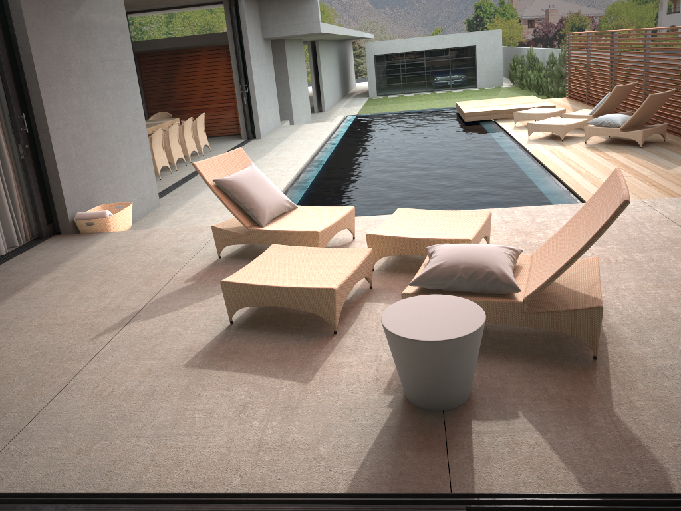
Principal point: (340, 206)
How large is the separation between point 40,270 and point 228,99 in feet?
46.0

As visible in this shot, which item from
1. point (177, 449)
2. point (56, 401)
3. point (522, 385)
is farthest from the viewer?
point (56, 401)

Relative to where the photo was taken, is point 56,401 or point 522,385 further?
point 56,401

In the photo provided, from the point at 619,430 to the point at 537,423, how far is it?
0.32 m

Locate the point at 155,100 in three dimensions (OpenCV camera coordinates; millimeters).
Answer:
(-5934, -3395, 18828)

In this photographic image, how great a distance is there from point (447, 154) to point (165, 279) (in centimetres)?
649

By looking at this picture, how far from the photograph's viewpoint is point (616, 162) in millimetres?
8327

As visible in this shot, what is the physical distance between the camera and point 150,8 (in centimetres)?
1426

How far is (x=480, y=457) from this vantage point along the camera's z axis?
233 centimetres

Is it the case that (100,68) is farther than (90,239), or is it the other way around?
(100,68)

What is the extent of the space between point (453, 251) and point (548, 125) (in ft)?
25.7

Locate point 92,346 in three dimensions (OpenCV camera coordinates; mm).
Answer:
(-1516, 861, 3596)

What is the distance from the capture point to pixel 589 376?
2.80 m

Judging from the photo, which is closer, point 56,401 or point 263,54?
point 56,401

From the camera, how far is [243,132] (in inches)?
558

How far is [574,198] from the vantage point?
22.3 ft

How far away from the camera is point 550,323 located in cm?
295

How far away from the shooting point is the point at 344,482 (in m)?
2.27

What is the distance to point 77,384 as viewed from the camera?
3174 mm

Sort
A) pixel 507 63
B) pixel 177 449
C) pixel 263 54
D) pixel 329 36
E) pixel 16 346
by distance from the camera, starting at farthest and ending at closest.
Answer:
pixel 507 63 → pixel 329 36 → pixel 263 54 → pixel 16 346 → pixel 177 449

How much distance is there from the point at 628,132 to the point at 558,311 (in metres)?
7.29

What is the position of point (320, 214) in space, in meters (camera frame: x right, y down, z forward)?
(-0.17, 0.07, 4.99)

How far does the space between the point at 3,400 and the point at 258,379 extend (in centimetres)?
135
